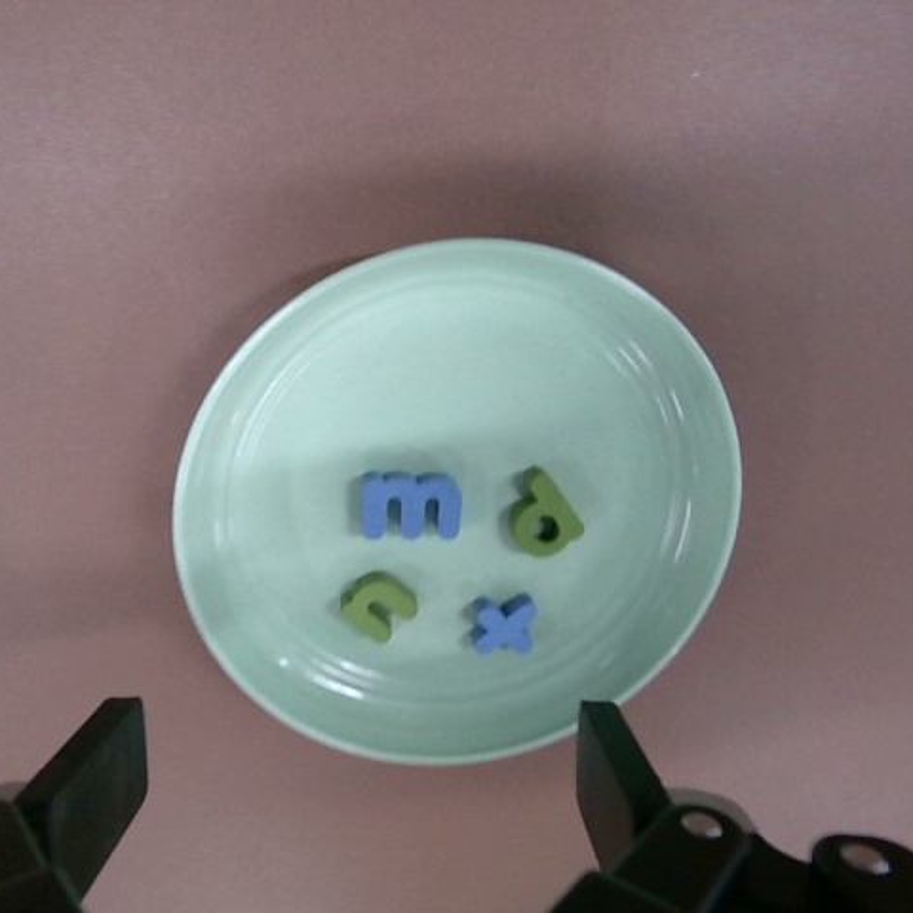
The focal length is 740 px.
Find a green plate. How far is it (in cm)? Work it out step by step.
Position in the image: (480, 362)
Opposite edges: (212, 652), (698, 350)
Apparent size = sqrt((698 - 212)^2 + (652 - 350)^2) = 572 px
Physical size: about 19.7 cm
Distance from the camera = focal length * physical size / apparent size = 740 * 19.7 / 572 = 25.5 cm
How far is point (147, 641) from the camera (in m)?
0.291
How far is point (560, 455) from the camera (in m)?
0.277
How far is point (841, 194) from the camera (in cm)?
26.0
